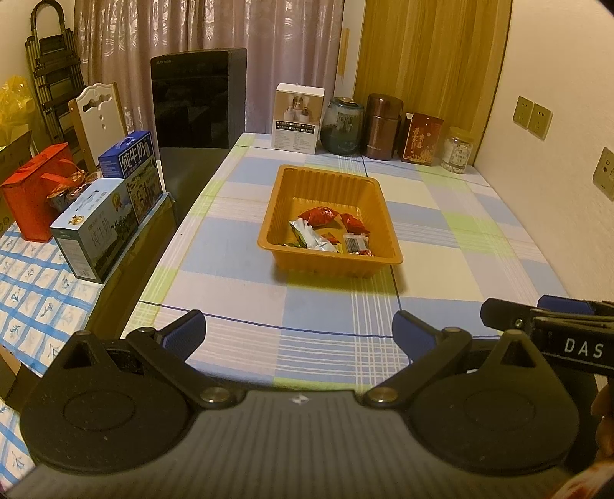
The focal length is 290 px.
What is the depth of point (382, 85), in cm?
79.0
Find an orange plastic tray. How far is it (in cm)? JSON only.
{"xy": [299, 184], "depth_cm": 61.4}
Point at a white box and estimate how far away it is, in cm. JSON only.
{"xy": [299, 117], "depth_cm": 75.8}
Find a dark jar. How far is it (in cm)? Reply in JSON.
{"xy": [342, 125], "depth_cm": 78.9}
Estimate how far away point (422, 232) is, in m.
0.579
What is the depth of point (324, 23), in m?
1.302
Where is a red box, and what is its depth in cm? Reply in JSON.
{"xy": [422, 139], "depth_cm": 80.5}
